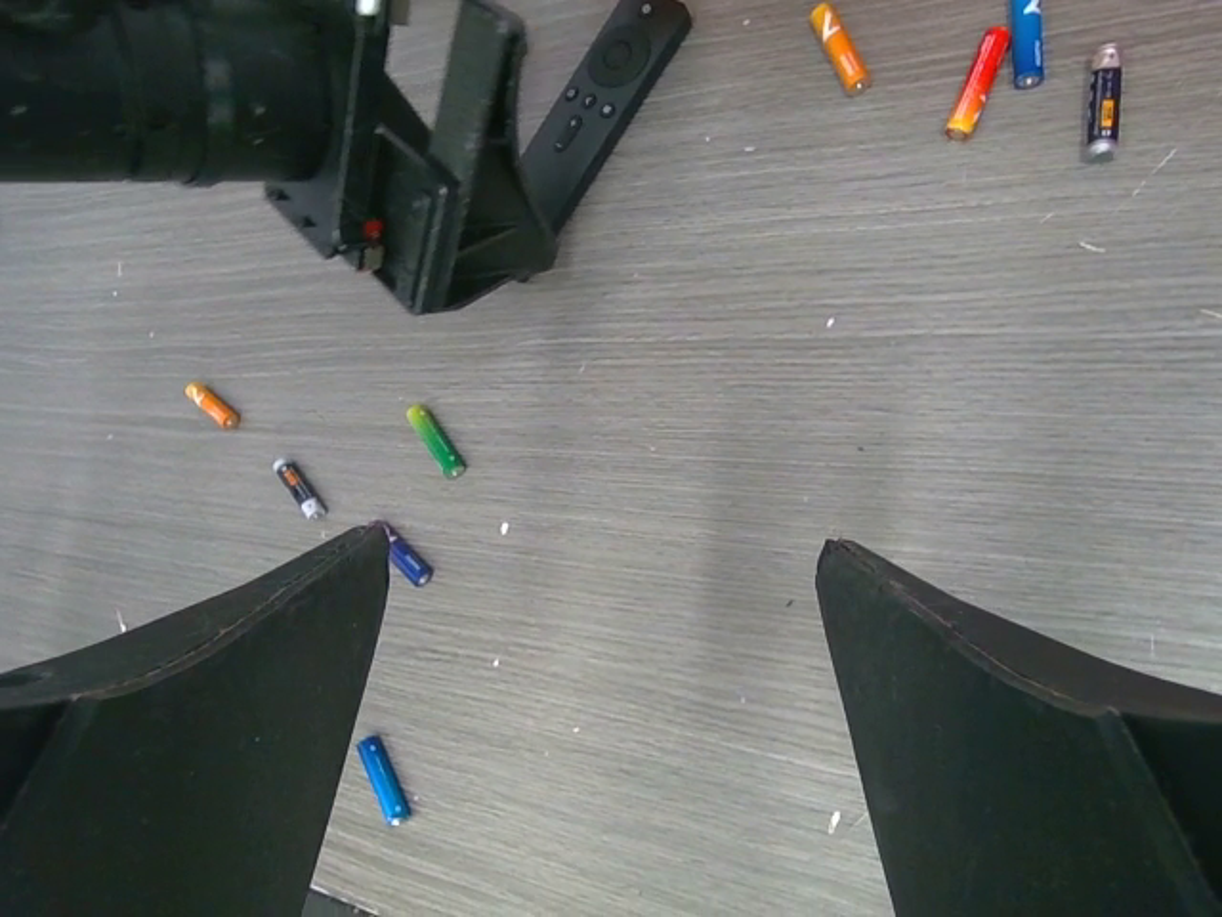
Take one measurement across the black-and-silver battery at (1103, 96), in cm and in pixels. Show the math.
True span: about 4.2 cm
Edges: (1101, 161), (1106, 45)
Span in the image = sqrt((1106 - 1101)^2 + (161 - 45)^2) = 116 px
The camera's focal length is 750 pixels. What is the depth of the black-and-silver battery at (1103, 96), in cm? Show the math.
Distance from the camera = focal length * true span / span in the image = 750 * 4.2 / 116 = 27.2 cm
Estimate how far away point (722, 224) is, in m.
0.33
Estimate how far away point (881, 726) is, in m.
0.11
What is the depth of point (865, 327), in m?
0.30
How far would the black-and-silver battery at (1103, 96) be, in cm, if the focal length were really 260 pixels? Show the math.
Distance from the camera = focal length * true span / span in the image = 260 * 4.2 / 116 = 9.4 cm
